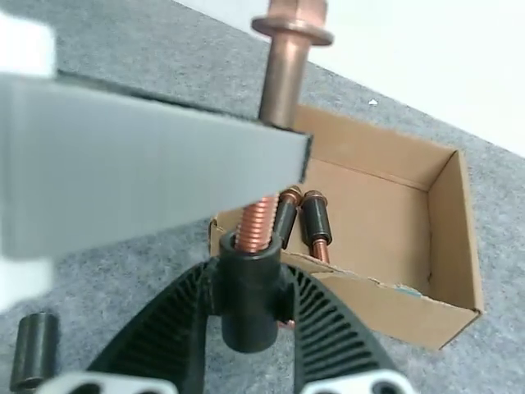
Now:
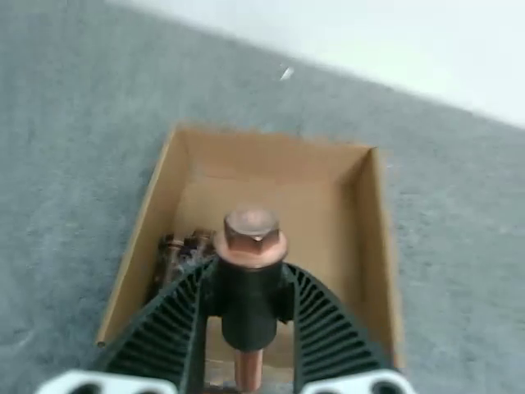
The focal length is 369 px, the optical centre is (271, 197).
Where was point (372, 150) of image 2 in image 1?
[454, 154]
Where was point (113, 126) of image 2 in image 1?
[222, 106]
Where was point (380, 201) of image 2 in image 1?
[463, 187]
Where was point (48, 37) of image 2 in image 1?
[177, 40]
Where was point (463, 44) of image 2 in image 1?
out of view
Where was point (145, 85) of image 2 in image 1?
[251, 85]
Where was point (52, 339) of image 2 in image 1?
[150, 236]
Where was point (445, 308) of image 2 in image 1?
[514, 302]
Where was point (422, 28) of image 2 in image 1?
[505, 75]
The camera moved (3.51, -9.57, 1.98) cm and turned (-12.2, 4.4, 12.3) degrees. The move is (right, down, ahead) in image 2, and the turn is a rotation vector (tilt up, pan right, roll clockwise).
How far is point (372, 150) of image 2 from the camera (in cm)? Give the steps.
Same point in image 1: (454, 154)
Lens distortion: small
Corrected for the turn = (454, 154) rotated by (12.2, -4.4, -12.3) degrees = (408, 38)
Shift in y = 38 - 150 = -112 px
Pixels from centre = 38 - 197 = -159 px
Depth = (focal length × move down - pixels from centre × move ahead) / shift = (369 × (-9.57) - (-159) × 1.98) / (-112) = (-3531.33 - (-314.82)) / (-112) = -3216.51 / (-112) = 28.7 cm
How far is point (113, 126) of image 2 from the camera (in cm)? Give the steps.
Same point in image 1: (222, 106)
Lens distortion: small
Corrected for the turn = (222, 106) rotated by (12.2, -4.4, -12.3) degrees = (159, 32)
Shift in y = 32 - 126 = -94 px
Pixels from centre = 32 - 197 = -165 px
Depth = (focal length × move down - pixels from centre × move ahead) / shift = (369 × (-9.57) - (-165) × 1.98) / (-94) = (-3531.33 - (-326.7)) / (-94) = -3204.63 / (-94) = 34.1 cm
